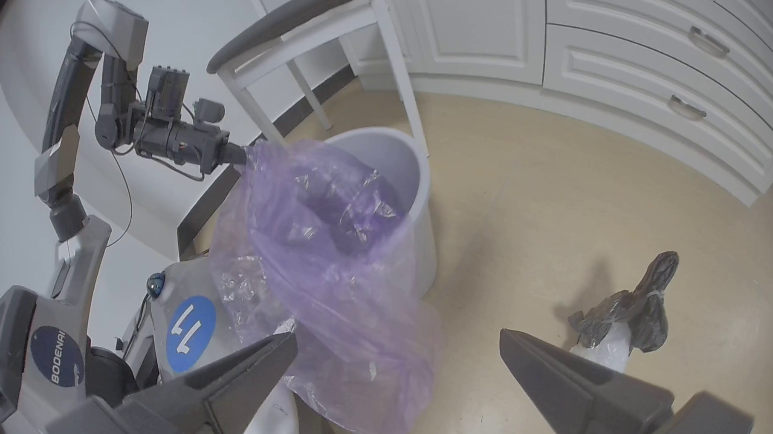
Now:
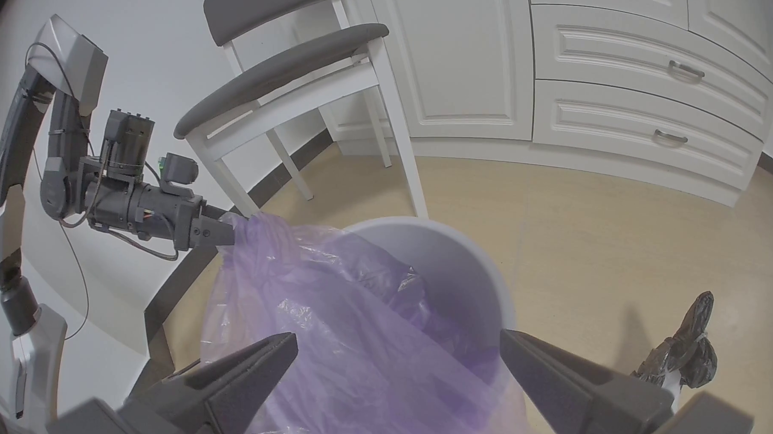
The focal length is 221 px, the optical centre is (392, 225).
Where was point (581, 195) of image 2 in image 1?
[583, 146]
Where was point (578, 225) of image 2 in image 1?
[571, 172]
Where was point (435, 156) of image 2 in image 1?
[447, 94]
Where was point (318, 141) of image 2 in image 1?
[340, 76]
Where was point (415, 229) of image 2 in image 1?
[383, 137]
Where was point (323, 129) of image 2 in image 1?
[346, 64]
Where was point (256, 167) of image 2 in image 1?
[281, 100]
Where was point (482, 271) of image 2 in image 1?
[419, 164]
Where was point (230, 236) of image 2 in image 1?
moved
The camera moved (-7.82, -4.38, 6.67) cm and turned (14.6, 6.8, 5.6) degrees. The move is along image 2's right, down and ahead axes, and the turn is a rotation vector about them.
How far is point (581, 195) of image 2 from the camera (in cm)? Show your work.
In image 1: (583, 146)
Lens distortion: too large to triangulate
Depth by eye ≈ 47.0 cm
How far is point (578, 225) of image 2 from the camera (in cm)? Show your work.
In image 1: (571, 172)
Lens distortion: too large to triangulate
Depth by eye ≈ 41.8 cm
